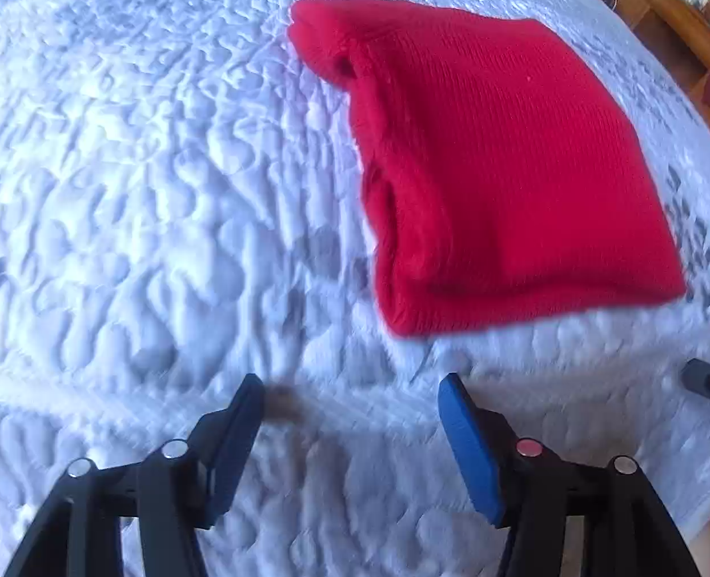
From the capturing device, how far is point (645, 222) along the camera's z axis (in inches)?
6.72

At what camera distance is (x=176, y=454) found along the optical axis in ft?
0.228

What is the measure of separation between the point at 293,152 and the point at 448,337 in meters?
0.111

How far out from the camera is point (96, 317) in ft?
0.377

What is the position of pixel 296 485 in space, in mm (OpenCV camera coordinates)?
(-21, 72, 114)

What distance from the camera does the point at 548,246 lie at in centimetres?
15.2

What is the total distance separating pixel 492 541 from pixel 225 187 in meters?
0.197

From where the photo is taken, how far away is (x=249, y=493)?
0.110 meters

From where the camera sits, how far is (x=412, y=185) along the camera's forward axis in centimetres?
14.9

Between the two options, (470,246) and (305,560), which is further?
(470,246)

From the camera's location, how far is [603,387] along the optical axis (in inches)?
5.84

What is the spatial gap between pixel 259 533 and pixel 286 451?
3.5 centimetres

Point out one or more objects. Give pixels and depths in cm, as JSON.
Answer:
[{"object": "white quilted bedspread", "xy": [123, 186], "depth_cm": 13.6}, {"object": "red knitted garment", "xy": [500, 169], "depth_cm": 16.5}]

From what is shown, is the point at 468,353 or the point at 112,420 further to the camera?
the point at 468,353

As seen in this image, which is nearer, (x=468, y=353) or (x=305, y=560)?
(x=305, y=560)

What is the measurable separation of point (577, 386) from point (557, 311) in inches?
1.56

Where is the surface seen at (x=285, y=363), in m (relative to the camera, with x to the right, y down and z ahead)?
(-0.026, 0.028, 0.128)

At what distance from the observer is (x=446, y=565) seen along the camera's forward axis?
10.9cm
